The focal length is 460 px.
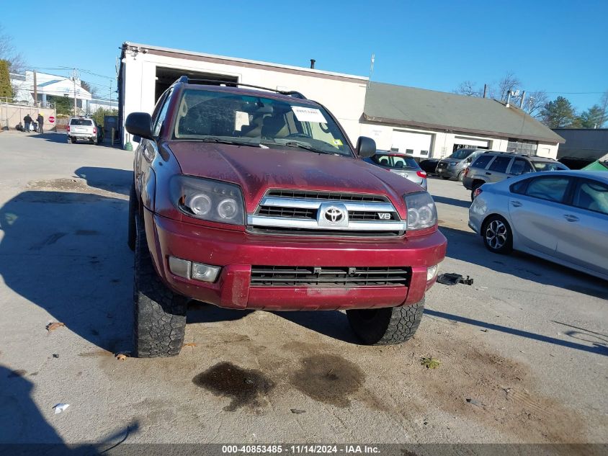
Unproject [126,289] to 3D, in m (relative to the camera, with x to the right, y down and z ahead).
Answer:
(-1.74, 0.60, 4.53)

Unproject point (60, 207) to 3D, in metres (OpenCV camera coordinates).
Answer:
(-4.26, -0.35, 8.10)

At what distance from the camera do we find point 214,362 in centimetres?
329

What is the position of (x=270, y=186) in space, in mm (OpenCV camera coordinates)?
(-201, -247, 2785)

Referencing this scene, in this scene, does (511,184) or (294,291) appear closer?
(294,291)

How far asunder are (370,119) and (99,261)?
85.4 feet

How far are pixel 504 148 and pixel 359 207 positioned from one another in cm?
3536

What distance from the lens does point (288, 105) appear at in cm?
445

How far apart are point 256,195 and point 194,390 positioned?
4.26 feet

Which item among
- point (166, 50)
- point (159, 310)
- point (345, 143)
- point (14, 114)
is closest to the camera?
point (159, 310)

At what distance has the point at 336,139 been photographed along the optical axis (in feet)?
14.5

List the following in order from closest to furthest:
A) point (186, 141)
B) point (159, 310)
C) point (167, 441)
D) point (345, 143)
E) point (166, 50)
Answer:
point (167, 441)
point (159, 310)
point (186, 141)
point (345, 143)
point (166, 50)

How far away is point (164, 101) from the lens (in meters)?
4.84

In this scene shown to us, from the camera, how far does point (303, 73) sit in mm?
25796

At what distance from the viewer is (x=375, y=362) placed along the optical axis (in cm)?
351

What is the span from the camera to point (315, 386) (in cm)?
310

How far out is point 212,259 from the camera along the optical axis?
8.58ft

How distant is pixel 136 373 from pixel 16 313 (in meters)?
1.53

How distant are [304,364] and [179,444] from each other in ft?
3.85

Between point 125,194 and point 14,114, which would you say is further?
point 14,114

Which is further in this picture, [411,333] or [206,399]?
[411,333]

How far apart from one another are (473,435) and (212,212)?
2.02 metres

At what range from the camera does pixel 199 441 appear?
2.46 m
